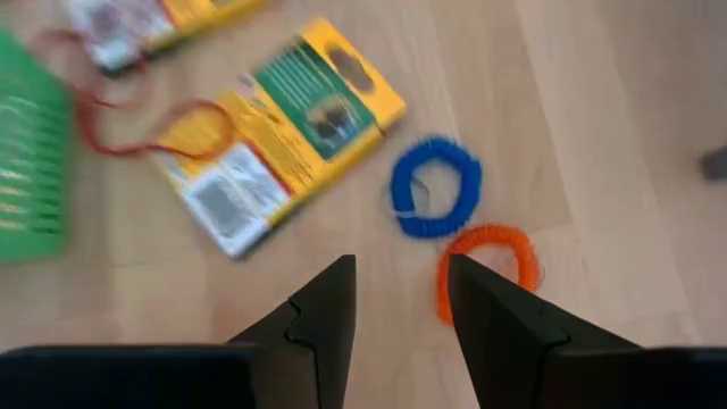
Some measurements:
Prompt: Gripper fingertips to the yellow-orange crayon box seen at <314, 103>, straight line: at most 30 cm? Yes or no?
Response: Yes

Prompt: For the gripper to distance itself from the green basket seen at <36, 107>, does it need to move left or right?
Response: Right

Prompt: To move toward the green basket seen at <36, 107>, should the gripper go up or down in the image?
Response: Up

